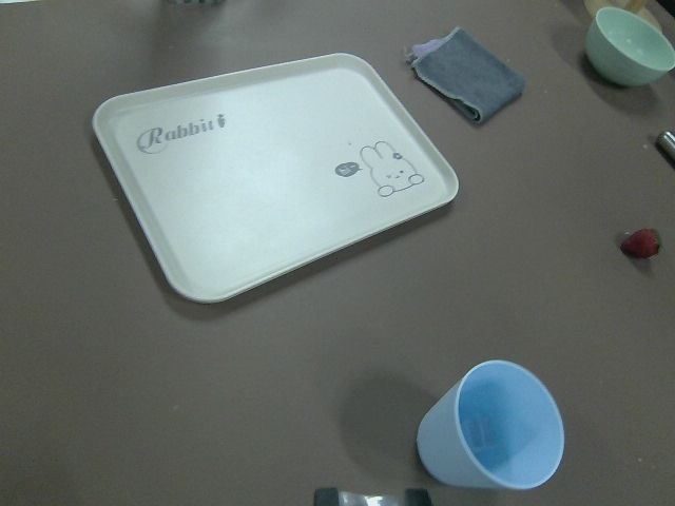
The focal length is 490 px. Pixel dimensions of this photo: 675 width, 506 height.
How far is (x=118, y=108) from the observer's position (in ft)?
1.461

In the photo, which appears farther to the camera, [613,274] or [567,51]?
[567,51]

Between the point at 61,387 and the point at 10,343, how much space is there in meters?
0.047

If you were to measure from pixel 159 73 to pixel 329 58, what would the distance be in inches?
7.40

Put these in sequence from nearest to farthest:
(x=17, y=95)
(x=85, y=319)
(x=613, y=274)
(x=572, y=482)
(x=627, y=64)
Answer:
(x=85, y=319)
(x=572, y=482)
(x=17, y=95)
(x=613, y=274)
(x=627, y=64)

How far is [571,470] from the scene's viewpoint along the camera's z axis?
15.56 inches

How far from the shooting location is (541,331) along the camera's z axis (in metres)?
0.458

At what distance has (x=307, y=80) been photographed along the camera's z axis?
0.541 m

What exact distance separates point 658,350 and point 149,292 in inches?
18.93

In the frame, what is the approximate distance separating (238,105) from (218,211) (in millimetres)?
132

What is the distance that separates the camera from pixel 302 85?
1.752 feet

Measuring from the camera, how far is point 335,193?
18.56 inches

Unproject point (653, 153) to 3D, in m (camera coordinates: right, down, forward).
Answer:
(0.429, -0.140, 0.666)

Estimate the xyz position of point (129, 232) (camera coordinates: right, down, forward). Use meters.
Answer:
(-0.167, -0.019, 0.392)

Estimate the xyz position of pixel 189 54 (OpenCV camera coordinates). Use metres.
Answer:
(-0.155, -0.211, 0.512)

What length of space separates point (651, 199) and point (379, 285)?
40.8 cm

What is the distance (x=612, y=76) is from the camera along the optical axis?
2.306 feet

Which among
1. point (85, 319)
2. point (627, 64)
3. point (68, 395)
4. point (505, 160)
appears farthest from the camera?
point (627, 64)

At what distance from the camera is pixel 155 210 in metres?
0.408

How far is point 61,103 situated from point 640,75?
721 mm

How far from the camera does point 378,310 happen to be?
1.378 ft

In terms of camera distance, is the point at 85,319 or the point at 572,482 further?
the point at 572,482

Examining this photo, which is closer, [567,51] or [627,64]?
[627,64]
